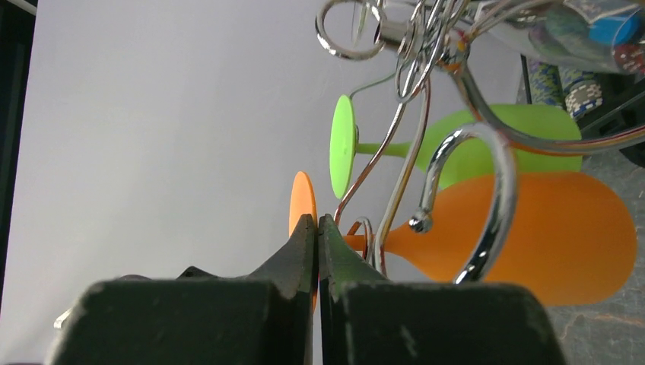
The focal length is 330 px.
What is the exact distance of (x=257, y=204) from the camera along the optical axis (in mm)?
671

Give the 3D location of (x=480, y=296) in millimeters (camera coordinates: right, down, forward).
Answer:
(16, 12, 34)

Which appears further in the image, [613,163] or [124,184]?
[124,184]

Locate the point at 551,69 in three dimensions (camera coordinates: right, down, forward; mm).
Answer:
(314, -155, 442)

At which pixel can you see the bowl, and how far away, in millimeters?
(532, 236), 162 millimeters

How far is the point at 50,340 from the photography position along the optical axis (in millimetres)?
669

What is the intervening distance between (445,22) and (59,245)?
2.626ft

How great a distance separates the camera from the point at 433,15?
14.1 centimetres

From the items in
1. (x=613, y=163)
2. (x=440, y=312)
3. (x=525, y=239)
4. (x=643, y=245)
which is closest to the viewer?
(x=440, y=312)

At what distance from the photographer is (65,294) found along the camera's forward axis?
66.5cm

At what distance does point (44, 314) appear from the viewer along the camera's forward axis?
665mm

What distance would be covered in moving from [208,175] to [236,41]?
0.271m

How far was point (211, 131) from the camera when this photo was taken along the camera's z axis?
656 mm

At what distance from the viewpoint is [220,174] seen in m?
0.663

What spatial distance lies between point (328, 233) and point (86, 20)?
0.761 meters

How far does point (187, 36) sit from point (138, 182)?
0.305m

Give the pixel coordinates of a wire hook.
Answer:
(504, 182)

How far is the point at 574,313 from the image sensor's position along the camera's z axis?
1.324ft

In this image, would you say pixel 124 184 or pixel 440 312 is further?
pixel 124 184
